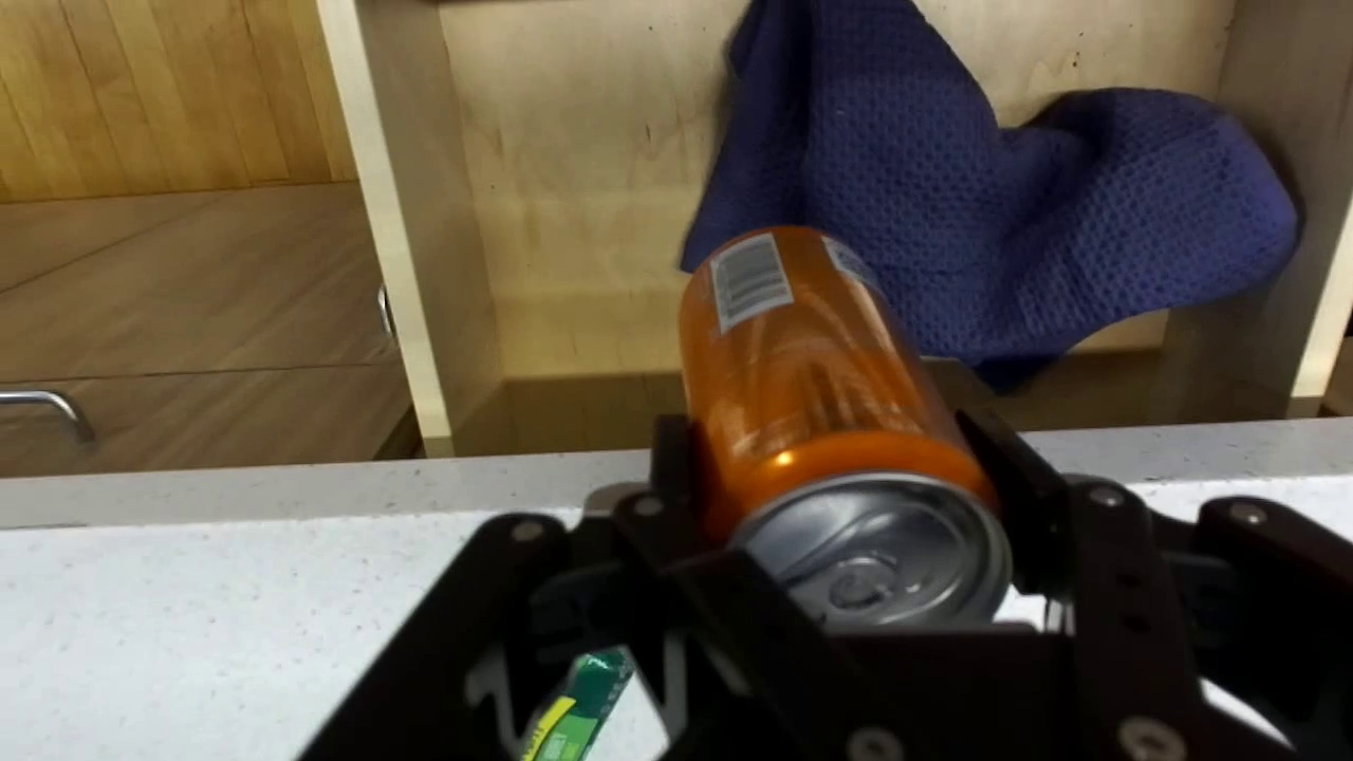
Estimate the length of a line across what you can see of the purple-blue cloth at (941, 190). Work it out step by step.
Real size ≈ 21.8 cm
Edges: (727, 118), (1239, 291)
Size in the image = √((1239 − 727)² + (291 − 118)²) = 540 px
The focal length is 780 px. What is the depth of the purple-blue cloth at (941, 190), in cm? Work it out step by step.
Distance from the camera = focal length × real size / size in the image = 780 × 21.8 / 540 = 31.5 cm
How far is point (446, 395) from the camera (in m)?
0.328
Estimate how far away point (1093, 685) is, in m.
0.078
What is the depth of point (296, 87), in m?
1.040
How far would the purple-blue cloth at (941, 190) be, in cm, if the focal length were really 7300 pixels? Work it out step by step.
Distance from the camera = focal length × real size / size in the image = 7300 × 21.8 / 540 = 294.7 cm
